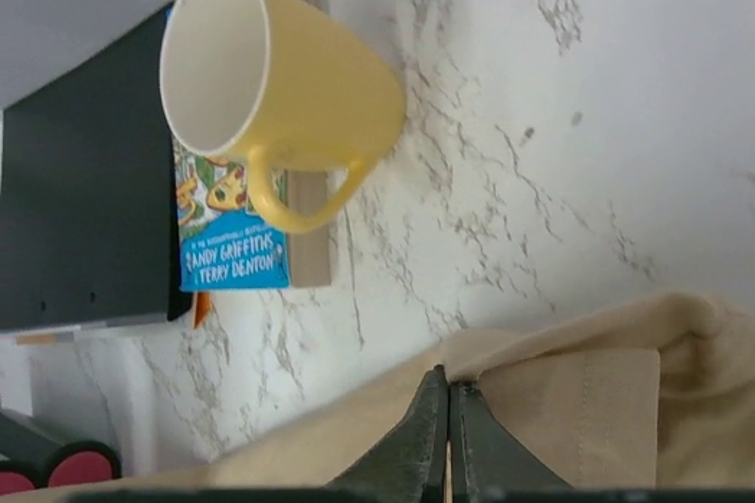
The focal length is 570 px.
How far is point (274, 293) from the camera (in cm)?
38.5
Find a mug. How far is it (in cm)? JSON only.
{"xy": [270, 85], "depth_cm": 22.7}
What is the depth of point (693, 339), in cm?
20.8
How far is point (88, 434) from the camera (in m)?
0.546
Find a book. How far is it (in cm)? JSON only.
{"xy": [228, 247], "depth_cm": 36.9}
